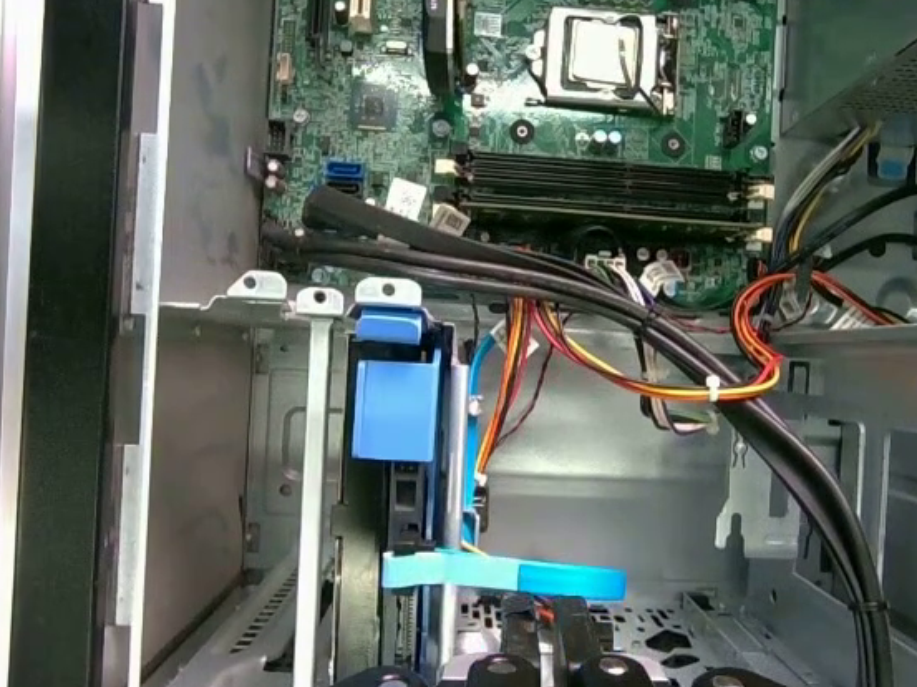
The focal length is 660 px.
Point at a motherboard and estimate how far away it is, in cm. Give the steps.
Location: (571, 105)
Edges: (270, 123), (772, 132)
Span in the image = sqrt((772 - 270)^2 + (132 - 123)^2) = 502 px
Physical span: about 24.2 cm
Distance = focal length * physical span / span in the image = 660 * 24.2 / 502 = 31.8 cm
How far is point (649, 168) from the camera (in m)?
0.313
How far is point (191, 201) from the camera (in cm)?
23.8
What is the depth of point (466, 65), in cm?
31.2
